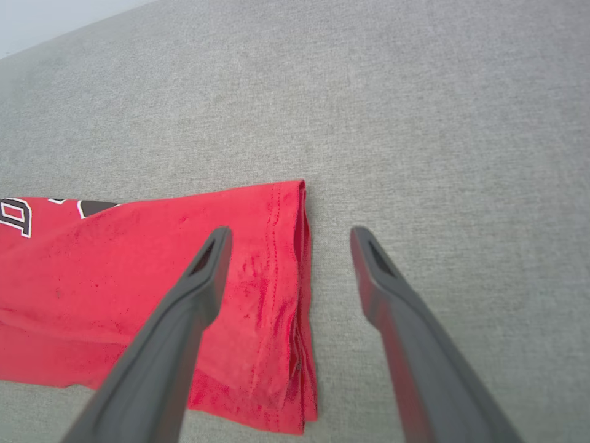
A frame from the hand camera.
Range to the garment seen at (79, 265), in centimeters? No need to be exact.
20 centimeters
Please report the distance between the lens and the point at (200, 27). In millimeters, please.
306 millimeters
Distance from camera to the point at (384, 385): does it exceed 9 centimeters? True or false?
true
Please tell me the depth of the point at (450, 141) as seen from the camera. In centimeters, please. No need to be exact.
19 centimeters
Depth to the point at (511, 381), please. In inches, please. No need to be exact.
6 inches
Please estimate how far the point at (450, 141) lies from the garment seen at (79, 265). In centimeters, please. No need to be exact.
26 centimeters
